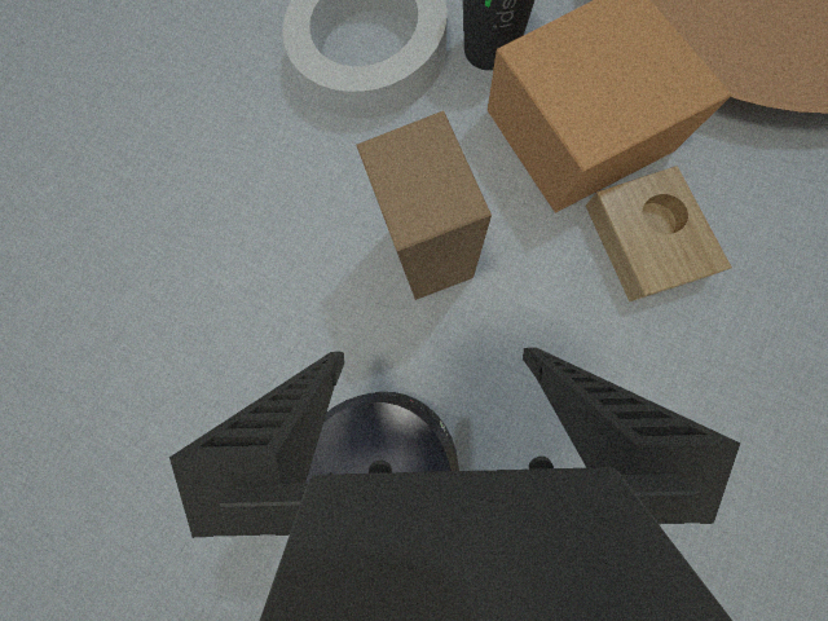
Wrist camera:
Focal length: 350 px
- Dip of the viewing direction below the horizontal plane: 78 deg
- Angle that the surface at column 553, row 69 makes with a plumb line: 90 deg
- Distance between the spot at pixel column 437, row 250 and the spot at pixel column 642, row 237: 13 cm
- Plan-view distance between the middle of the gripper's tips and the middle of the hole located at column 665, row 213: 16 cm
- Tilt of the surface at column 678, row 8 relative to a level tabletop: 0 deg
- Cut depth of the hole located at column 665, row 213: 1 cm
